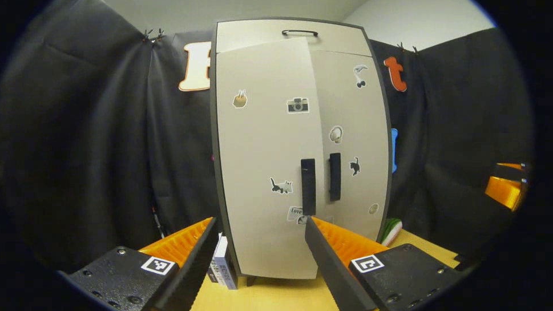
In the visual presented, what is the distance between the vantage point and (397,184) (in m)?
0.526

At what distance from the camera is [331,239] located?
0.351 ft

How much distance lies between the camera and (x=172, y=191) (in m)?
0.528

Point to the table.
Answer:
[268,303]

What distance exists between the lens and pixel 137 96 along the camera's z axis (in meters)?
0.458

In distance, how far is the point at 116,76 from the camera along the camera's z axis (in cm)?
35.8

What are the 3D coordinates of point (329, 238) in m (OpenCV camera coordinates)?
(0.036, 0.064, 0.108)

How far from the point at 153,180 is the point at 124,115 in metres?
0.263

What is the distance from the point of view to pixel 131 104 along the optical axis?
17.20 inches

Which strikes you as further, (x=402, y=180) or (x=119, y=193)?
(x=402, y=180)

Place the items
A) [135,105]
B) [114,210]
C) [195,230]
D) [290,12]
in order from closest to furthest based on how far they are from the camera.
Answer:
1. [195,230]
2. [114,210]
3. [135,105]
4. [290,12]

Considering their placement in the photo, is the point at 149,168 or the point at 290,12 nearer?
the point at 149,168

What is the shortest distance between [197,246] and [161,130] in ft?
1.824

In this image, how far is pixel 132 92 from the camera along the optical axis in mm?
434

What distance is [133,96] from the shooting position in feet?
1.453

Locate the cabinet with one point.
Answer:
[262,160]

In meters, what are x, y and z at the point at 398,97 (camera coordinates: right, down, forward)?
(0.448, -0.223, 0.522)

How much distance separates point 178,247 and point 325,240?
0.299 feet

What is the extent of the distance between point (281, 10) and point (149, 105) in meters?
1.968
